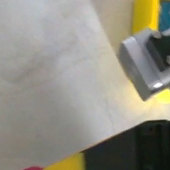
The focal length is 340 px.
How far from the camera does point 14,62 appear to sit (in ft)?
0.906

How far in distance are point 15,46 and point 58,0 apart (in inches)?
2.80

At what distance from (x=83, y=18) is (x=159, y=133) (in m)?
0.174

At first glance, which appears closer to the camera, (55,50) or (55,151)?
(55,151)

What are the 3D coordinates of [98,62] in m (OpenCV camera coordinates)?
(0.014, -0.021, 0.347)

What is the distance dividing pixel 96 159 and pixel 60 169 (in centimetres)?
2.4

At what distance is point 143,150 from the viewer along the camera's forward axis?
20.4 centimetres

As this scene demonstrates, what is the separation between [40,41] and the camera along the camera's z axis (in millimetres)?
300

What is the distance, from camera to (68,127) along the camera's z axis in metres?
0.300

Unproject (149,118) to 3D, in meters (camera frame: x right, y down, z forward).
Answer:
(0.076, 0.039, 0.393)

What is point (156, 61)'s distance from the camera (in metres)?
0.217

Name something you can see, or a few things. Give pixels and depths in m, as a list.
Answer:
- credit cards (169, 15): 0.391 m

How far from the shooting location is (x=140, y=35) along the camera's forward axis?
0.223m

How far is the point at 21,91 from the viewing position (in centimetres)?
27.5

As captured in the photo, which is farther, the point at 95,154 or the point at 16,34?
the point at 16,34

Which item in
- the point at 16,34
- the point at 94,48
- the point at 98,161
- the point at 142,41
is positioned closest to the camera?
the point at 98,161

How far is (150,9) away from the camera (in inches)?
14.80

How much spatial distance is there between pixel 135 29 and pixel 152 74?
0.590 feet
